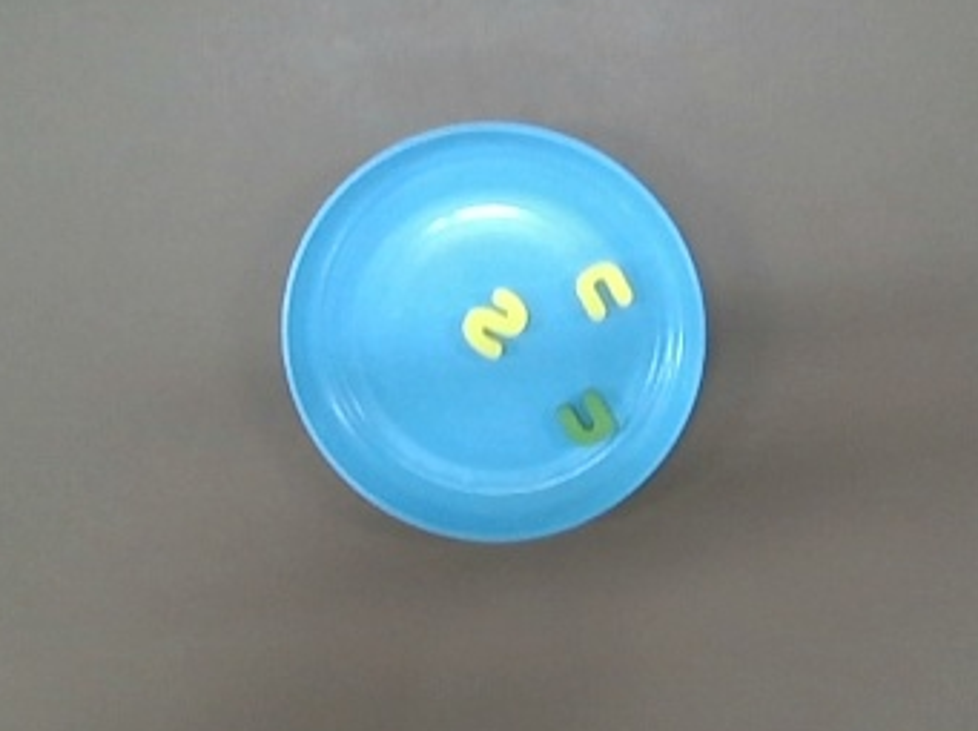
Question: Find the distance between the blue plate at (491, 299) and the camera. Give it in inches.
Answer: I'd say 20.9 inches.

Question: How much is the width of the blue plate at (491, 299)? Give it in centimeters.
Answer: 19.7 centimeters

